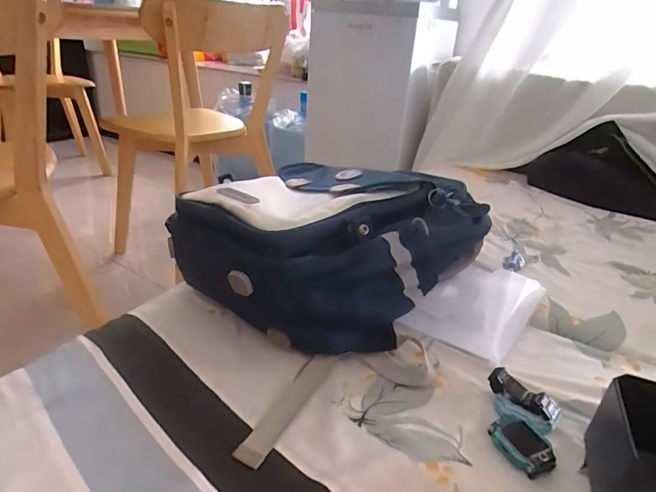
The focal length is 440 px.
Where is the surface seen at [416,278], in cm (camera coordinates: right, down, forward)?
(9.6, 3.5, 48.2)

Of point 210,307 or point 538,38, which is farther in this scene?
point 538,38

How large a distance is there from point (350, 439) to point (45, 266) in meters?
2.045

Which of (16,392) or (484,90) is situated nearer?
(16,392)

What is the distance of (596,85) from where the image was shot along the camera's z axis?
1.101 metres

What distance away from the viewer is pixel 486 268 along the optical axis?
0.681m

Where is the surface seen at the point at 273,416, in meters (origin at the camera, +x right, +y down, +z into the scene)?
(-0.051, 0.159, 0.412)

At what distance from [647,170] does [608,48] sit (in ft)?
1.202

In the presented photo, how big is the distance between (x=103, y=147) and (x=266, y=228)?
101.34 inches

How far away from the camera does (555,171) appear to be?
1092 millimetres

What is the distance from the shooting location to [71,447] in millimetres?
375

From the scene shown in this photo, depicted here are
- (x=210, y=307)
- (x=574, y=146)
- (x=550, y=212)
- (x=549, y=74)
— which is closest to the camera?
(x=210, y=307)

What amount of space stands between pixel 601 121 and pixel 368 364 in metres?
0.934

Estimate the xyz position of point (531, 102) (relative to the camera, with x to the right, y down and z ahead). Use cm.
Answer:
(56.1, -39.5, 122.1)

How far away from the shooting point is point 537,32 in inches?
44.84

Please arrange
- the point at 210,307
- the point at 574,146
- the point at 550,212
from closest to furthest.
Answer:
the point at 210,307 → the point at 550,212 → the point at 574,146

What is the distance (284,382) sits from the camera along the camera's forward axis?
0.450 metres

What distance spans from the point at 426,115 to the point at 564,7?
1.456 feet

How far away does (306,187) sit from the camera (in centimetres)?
63.4

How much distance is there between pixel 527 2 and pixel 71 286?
1.309 meters

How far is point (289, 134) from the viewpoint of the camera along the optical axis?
1718 mm

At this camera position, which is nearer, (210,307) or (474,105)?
(210,307)

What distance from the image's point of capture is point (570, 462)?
1.280ft
